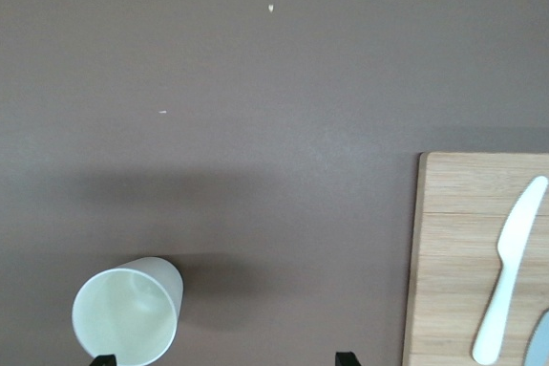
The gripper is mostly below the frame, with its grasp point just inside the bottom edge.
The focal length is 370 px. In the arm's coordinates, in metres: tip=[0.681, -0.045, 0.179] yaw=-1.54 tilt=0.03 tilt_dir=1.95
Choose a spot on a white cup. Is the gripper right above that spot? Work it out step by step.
White cup: pixel (126, 310)
Spot straight below the gripper: (241, 266)
Gap right in the image ~ -0.101 m
Gap up in the image ~ -0.033 m
Image right, in the arm's axes = (cos(yaw), sin(yaw)) = (cos(-1.54), sin(-1.54)) = (0.031, -1.000)
Image up, in the arm's axes = (-sin(yaw), cos(yaw)) = (1.000, 0.031)
Move = gap right * image right + gap up * image up = -0.101 * (0.031, -1.000) + (-0.033) * (1.000, 0.031) = (-0.036, 0.100) m
Goal = tip + move = (0.681, -0.045) + (-0.036, 0.100) = (0.645, 0.055) m
Length of the move = sqrt((-0.036)**2 + 0.100**2) = 0.106 m
Lined up (within 0.02 m)? 0.106 >= 0.02, so no
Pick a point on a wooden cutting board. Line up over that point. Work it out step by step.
Wooden cutting board: pixel (470, 192)
Spot straight below the gripper: (241, 266)
Gap right in the image ~ 0.196 m
Gap up in the image ~ 0.066 m
Image right, in the arm's axes = (cos(yaw), sin(yaw)) = (cos(-1.54), sin(-1.54)) = (0.031, -1.000)
Image up, in the arm's axes = (-sin(yaw), cos(yaw)) = (1.000, 0.031)
Move = gap right * image right + gap up * image up = 0.196 * (0.031, -1.000) + 0.066 * (1.000, 0.031) = (0.072, -0.194) m
Goal = tip + move = (0.681, -0.045) + (0.072, -0.194) = (0.753, -0.239) m
Length of the move = sqrt(0.072**2 + (-0.194)**2) = 0.207 m
Lined up before the move (within 0.02 m)? 0.207 >= 0.02, so no
